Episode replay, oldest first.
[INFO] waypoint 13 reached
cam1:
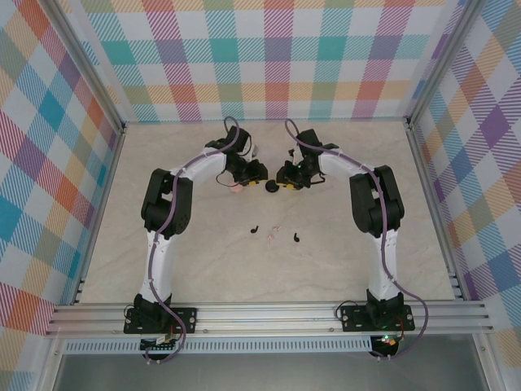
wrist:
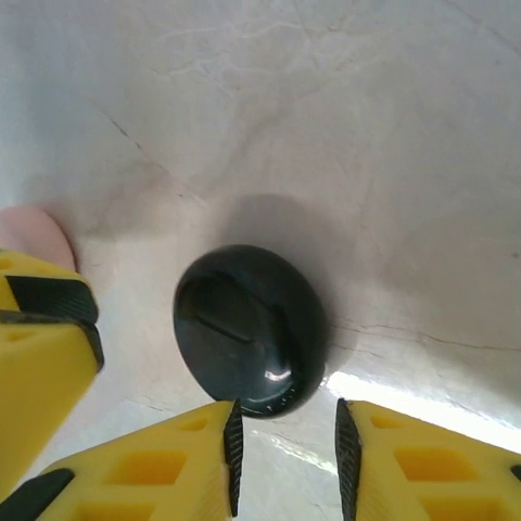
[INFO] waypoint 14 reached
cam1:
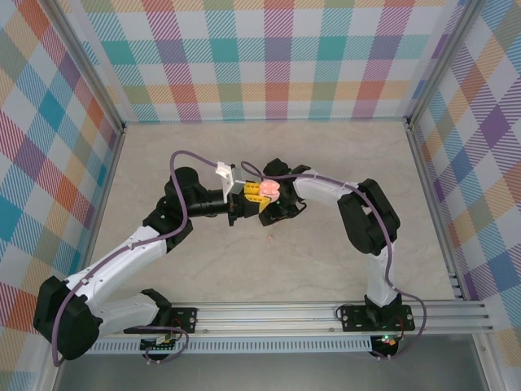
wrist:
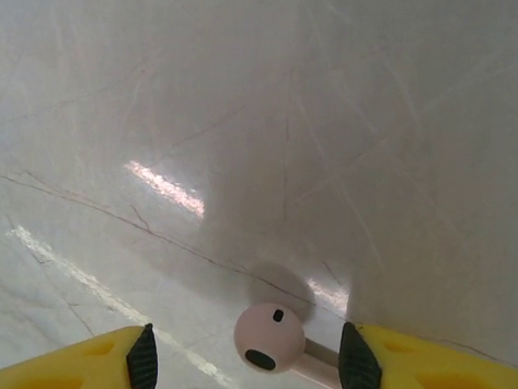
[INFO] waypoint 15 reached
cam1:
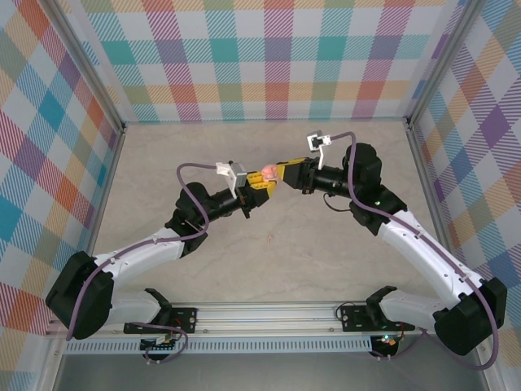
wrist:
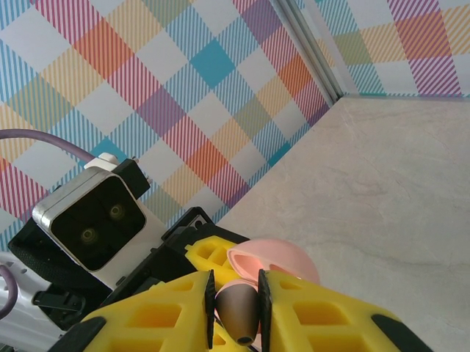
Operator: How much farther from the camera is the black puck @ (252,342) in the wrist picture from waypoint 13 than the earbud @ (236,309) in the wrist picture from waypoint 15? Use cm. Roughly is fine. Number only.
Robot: 2
